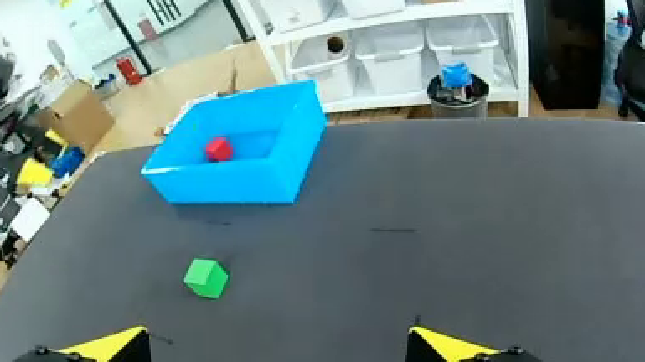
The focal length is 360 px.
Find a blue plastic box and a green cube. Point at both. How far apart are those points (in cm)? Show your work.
Blue plastic box: at (270, 171), depth ≈ 38.3 cm
Green cube: at (206, 279), depth ≈ 34.9 cm
Offset in the image plane ≈ 12.8 cm
Depth offset = 38.3 - 34.9 = 3.4 cm
Straight-line distance = sqrt(offset in the image plane^2 + depth offset^2) = sqrt(12.8^2 + 3.4^2) = 13.2 cm
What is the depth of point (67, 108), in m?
2.80
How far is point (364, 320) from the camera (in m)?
0.29
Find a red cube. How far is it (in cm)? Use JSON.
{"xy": [218, 149], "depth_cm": 51.1}
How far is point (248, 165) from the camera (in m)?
0.38
